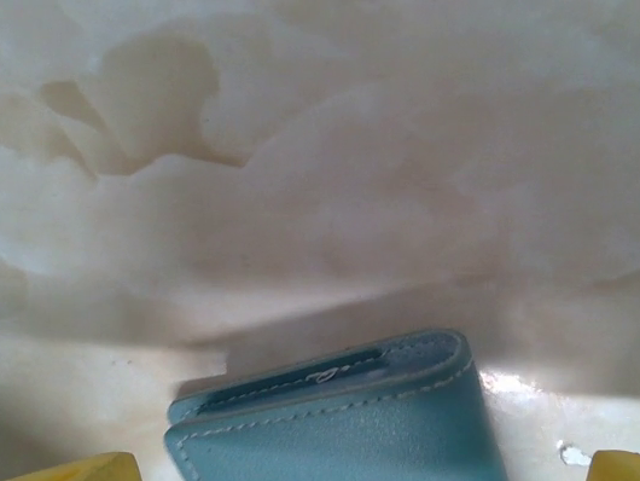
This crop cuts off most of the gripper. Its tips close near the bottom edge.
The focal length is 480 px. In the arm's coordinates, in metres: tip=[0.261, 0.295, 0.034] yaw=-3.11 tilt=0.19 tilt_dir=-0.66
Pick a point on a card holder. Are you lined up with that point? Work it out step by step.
Card holder: pixel (352, 464)
Where the gripper would land: (366, 464)
Error right in the picture ≈ -0.003 m
Error up in the picture ≈ 0.000 m
Picture right, in the arm's axes = (cos(yaw), sin(yaw)) = (cos(-3.11), sin(-3.11)) = (-1.000, -0.032)
Picture up, in the arm's axes = (-sin(yaw), cos(yaw)) = (0.032, -1.000)
Move = error right × picture right + error up × picture up = -0.003 × (-1.000, -0.032) + 0.000 × (0.032, -1.000) = (0.003, 0.000) m
New position = tip + move = (0.261, 0.295) + (0.003, 0.000) = (0.264, 0.295) m
Length of the move = √(0.003² + 0.000²) = 0.003 m
Lined up (within 0.02 m)? 0.003 < 0.02, so yes
